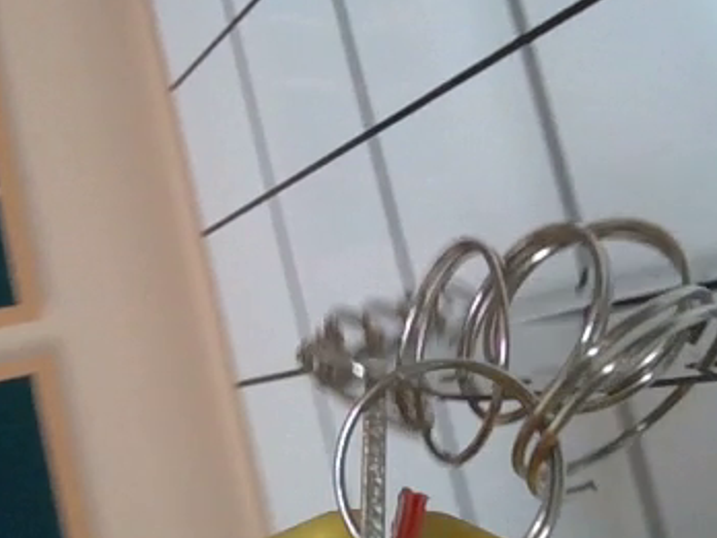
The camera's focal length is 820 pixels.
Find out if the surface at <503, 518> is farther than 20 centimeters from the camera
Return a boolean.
True
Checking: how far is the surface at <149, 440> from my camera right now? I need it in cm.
53.3 centimeters
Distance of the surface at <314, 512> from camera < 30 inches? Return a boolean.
True
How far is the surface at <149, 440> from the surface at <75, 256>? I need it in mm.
128 millimeters
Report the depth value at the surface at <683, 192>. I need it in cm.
24.8 centimeters
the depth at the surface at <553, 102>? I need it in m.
0.284 meters
